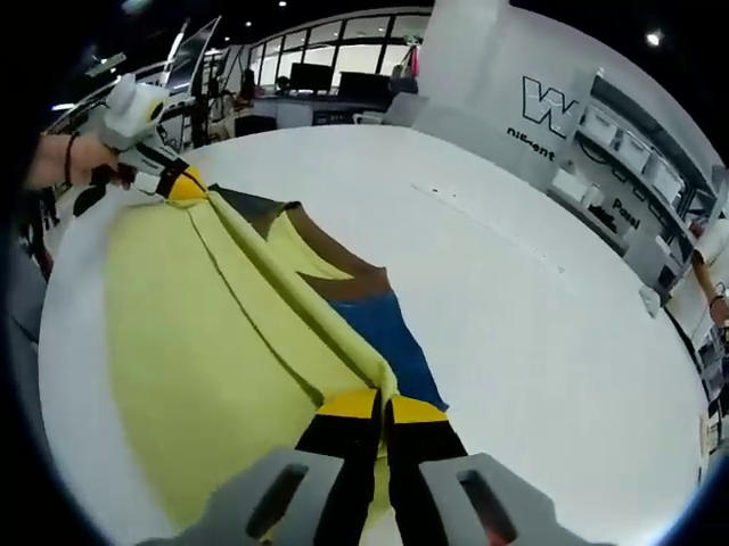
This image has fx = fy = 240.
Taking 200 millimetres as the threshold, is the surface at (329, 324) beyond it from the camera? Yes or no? no
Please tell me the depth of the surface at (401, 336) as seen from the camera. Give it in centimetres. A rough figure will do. 15 centimetres
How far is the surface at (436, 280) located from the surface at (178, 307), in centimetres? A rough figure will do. 21 centimetres
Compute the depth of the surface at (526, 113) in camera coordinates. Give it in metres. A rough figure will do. 1.31 metres
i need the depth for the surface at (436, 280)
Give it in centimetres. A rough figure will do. 20 centimetres
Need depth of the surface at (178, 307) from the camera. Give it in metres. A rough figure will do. 0.12 metres
